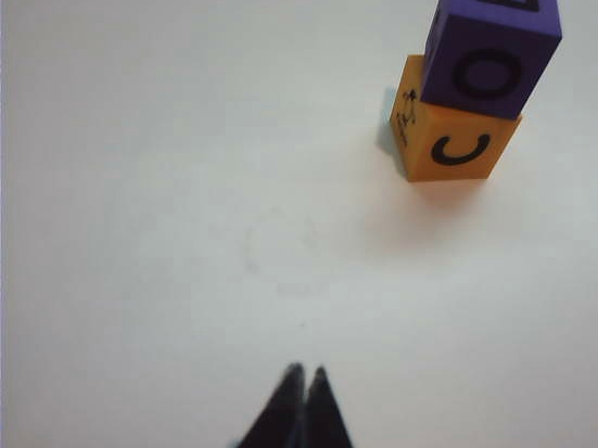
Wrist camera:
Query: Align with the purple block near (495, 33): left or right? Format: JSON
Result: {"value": "right"}
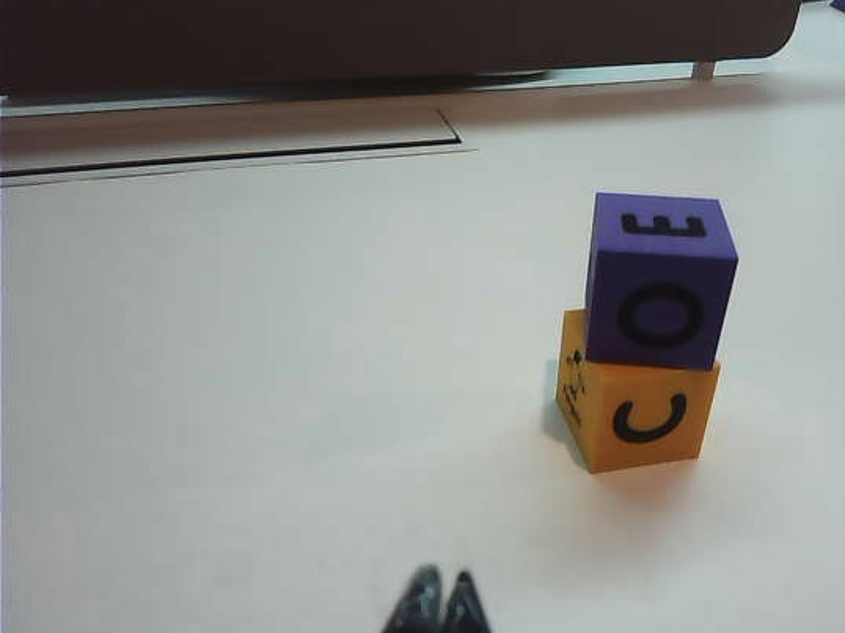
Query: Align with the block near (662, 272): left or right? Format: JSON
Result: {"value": "right"}
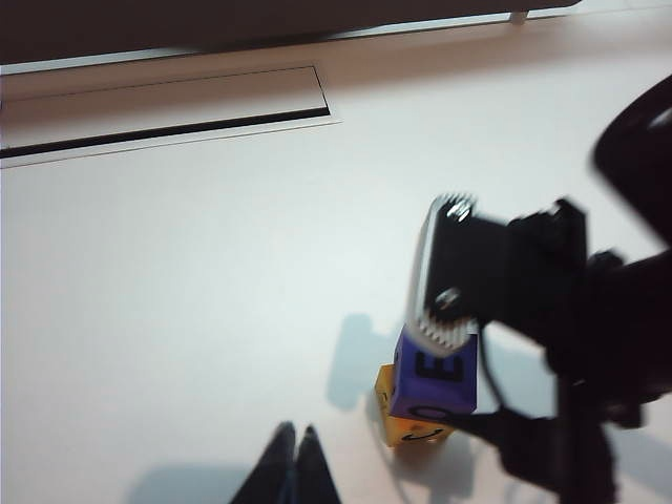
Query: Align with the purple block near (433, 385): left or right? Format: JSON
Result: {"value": "right"}
